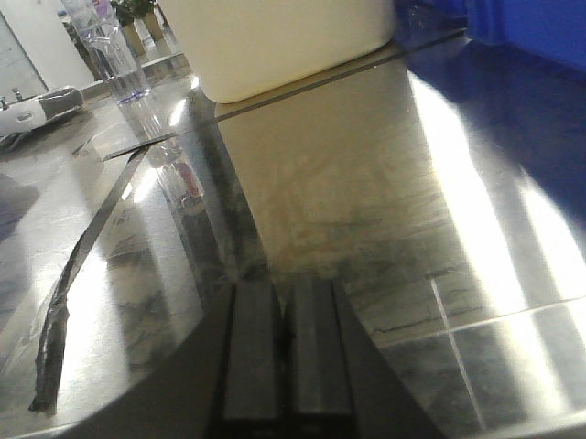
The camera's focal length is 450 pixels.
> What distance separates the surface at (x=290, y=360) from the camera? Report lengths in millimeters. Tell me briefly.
From where the picture was taken, the surface at (x=290, y=360) is about 83 millimeters away.
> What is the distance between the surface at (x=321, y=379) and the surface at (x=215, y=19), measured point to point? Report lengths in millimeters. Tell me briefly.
The estimated distance from the surface at (x=215, y=19) to the surface at (x=321, y=379) is 429 millimeters.
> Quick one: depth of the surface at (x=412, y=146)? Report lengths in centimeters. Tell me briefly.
The surface at (x=412, y=146) lies at roughly 28.7 centimeters from the camera.
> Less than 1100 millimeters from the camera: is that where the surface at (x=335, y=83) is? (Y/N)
Y
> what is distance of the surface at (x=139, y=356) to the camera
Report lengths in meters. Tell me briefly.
The surface at (x=139, y=356) lies at roughly 0.200 meters from the camera.
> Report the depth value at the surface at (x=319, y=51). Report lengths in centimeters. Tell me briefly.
From the lens, the surface at (x=319, y=51) is about 47.2 centimeters away.
